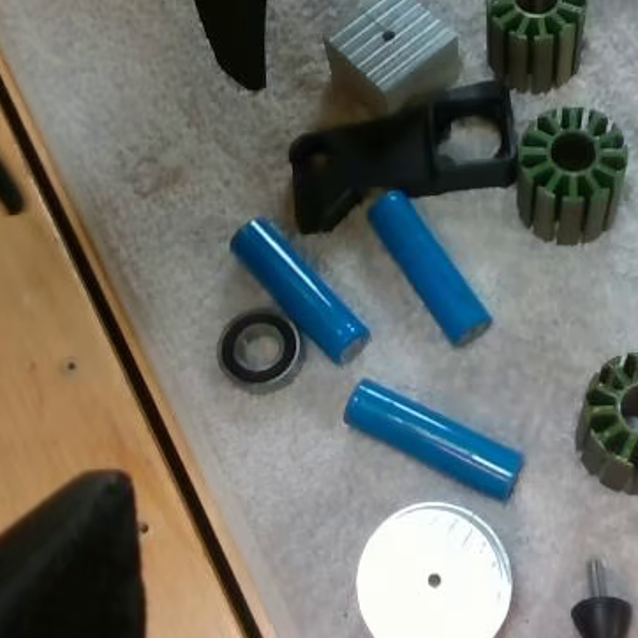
the grey block grip opening = 5 cm
length estimate for the cylinders = 7 cm
width (the cylinders) = 2 cm
camera-to-cylinders distance = 40 cm
the grey block camera distance = 42 cm
the black bracket distance from lens = 42 cm
the black bracket at column 399, row 152 ↔ the cylinders at column 425, row 267 distance = 5 cm
